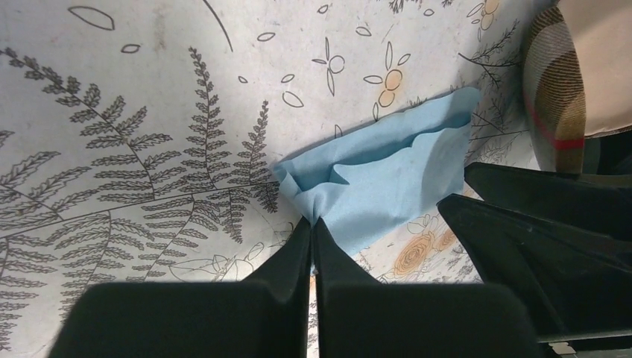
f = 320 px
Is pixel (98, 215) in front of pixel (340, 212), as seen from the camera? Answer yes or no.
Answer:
Yes.
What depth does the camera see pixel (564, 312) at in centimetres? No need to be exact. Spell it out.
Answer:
Fifteen centimetres.
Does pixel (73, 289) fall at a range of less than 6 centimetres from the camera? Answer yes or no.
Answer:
No.
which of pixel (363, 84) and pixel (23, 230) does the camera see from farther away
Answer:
Pixel (363, 84).
